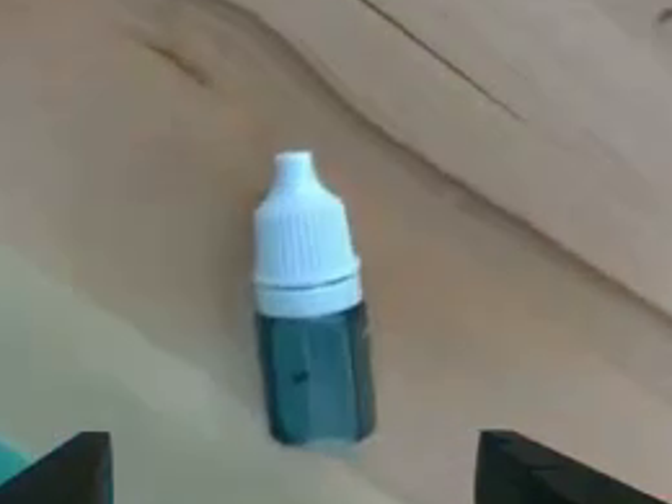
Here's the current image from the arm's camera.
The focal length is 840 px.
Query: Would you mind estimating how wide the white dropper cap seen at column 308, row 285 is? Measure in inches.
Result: 0.6 inches.
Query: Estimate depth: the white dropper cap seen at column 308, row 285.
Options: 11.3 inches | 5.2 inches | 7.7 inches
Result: 5.2 inches
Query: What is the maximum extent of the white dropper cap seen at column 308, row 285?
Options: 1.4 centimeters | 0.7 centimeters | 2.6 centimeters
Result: 2.6 centimeters
